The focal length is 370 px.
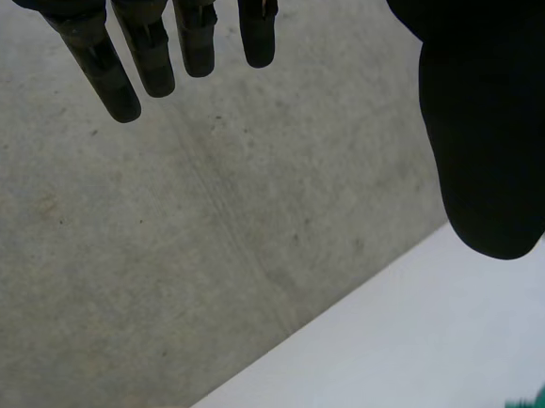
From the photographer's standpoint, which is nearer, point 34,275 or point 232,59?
point 34,275

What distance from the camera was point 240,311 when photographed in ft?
2.20

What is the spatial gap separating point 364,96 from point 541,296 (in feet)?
1.75

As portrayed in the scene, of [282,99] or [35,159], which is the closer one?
[35,159]

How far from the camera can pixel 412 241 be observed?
0.81 metres

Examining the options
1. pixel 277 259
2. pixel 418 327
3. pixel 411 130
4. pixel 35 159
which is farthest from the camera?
pixel 411 130

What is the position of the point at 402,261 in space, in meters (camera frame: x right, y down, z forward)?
(0.266, 0.119, 0.757)

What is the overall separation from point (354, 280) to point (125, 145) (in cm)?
50.8

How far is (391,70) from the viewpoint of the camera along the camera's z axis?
0.85m

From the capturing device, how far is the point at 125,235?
0.62 meters

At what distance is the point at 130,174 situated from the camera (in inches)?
25.12

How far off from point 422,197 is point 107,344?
2.271 ft

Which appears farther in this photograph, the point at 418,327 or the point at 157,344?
the point at 157,344

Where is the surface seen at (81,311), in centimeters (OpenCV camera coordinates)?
(-30.8, 17.4, 58.9)

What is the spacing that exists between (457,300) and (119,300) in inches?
20.44

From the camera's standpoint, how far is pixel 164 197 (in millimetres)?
652

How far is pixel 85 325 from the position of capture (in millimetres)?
588

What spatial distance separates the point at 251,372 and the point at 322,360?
0.15 m

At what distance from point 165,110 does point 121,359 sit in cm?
43.5

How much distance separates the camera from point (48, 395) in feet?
1.84

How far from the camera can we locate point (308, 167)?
2.457 feet

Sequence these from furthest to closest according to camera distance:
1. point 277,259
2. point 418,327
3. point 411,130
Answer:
1. point 411,130
2. point 277,259
3. point 418,327

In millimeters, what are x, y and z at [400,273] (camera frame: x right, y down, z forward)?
(245, 133, 708)
